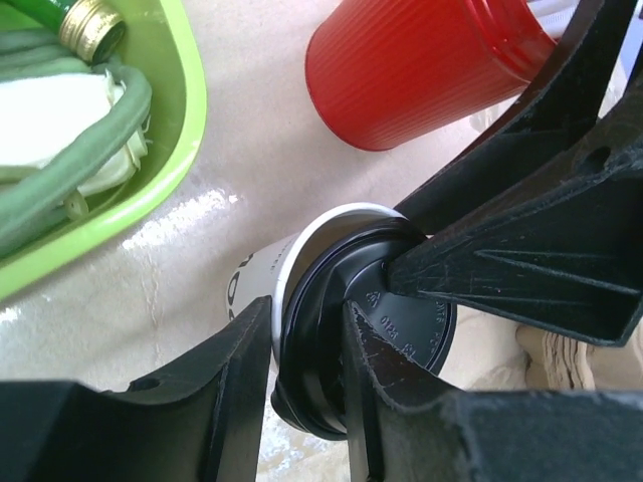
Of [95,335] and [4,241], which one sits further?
[95,335]

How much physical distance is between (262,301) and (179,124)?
0.268ft

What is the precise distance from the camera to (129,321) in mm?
214

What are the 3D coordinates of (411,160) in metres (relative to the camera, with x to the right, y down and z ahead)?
(0.068, -0.068, 0.319)

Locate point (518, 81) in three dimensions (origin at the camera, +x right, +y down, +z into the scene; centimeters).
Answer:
(9.0, -7.6, 18.2)

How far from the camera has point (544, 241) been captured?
0.128 m

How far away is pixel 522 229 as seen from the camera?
0.127 metres

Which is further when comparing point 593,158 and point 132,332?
point 132,332

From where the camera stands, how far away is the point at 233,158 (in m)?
0.248

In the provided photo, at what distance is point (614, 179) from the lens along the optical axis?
104 mm

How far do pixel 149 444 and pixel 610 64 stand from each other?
17.7 cm

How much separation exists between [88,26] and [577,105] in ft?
0.672

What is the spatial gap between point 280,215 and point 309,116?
0.074 metres

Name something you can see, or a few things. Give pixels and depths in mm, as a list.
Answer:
- black lid [422, 336]: 169 mm

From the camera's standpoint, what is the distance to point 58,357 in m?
0.198

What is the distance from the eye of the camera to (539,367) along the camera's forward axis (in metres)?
0.356

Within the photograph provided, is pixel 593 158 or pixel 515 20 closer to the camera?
pixel 593 158

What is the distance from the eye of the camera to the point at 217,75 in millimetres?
245
